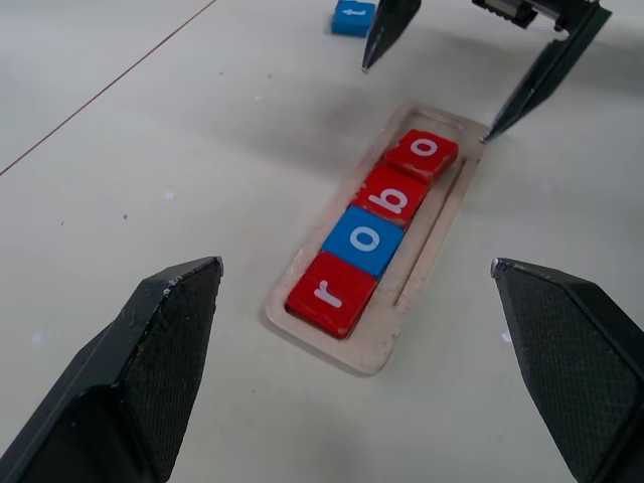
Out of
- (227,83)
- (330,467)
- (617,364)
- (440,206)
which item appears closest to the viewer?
(617,364)

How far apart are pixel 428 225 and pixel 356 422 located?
0.103 metres

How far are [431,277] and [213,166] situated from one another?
0.135m

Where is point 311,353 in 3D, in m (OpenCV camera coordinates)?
(-0.005, 0.048, 0.171)

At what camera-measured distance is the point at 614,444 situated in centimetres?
6.2

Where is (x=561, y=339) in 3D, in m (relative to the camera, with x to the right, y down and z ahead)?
(0.045, 0.018, 0.074)

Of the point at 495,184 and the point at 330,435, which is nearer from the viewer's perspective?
the point at 330,435

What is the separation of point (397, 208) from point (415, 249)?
0.91 inches

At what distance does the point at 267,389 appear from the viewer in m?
0.163

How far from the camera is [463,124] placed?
0.248 metres

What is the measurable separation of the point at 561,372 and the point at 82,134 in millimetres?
274

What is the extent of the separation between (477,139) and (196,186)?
6.66 inches

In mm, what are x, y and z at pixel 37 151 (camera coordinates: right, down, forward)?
(-173, -56, 236)

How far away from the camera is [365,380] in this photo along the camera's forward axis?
0.165 metres

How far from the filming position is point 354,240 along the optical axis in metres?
0.193

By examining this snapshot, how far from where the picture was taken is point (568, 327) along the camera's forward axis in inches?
2.85

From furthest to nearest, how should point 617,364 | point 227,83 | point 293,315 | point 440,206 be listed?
point 227,83 → point 440,206 → point 293,315 → point 617,364

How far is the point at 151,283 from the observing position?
0.075m

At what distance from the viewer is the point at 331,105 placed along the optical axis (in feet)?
0.840

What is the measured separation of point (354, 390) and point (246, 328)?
0.055m

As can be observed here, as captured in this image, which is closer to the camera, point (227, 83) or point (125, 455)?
point (125, 455)

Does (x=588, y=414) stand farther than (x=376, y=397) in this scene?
No

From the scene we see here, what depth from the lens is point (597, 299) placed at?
71 mm
